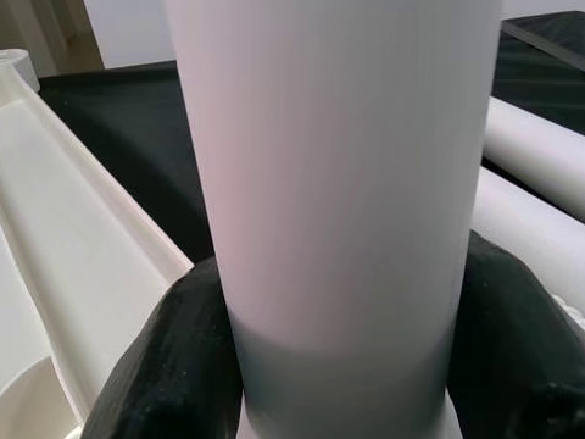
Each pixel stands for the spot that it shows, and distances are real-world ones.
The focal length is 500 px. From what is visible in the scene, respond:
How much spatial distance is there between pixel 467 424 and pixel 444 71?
0.155ft

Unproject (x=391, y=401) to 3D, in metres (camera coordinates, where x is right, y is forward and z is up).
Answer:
(0.014, 0.068, -0.025)

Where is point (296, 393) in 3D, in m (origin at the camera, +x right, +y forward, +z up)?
(0.001, 0.068, -0.024)

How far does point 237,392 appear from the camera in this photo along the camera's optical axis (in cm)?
7.2

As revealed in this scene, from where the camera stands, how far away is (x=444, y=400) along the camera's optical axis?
76 millimetres

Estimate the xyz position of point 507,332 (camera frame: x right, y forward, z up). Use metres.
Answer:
(0.027, 0.061, -0.014)

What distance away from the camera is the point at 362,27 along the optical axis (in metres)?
0.05

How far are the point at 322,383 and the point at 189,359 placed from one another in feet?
0.06

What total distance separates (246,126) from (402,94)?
1.7cm

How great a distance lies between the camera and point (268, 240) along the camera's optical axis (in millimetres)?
57

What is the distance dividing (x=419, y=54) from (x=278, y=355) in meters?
0.04

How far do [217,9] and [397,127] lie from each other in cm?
2.3

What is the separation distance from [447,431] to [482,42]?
0.06 meters

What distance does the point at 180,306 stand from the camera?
7.0 cm

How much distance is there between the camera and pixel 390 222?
5.5cm

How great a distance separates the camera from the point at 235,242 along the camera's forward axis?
0.198 ft

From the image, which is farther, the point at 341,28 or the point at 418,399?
the point at 418,399

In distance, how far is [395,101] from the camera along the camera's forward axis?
0.05 m

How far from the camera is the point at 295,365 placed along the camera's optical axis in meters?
0.07
